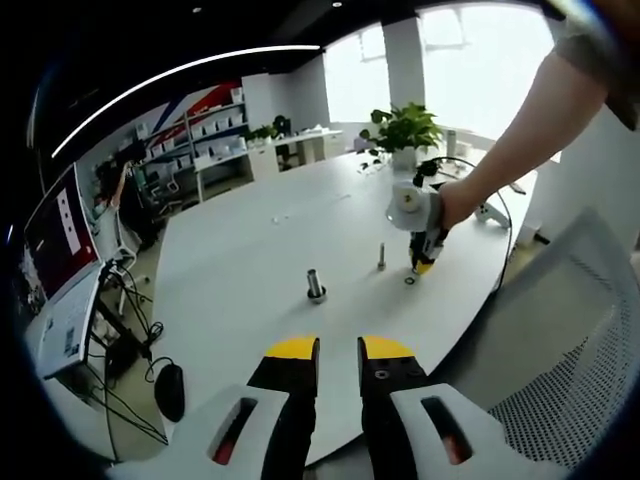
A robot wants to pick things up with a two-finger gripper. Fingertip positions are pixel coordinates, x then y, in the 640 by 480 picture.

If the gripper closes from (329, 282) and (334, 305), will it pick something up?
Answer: No

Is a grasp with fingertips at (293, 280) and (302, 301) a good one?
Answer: No

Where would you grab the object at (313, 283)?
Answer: [[301, 287], [328, 283]]

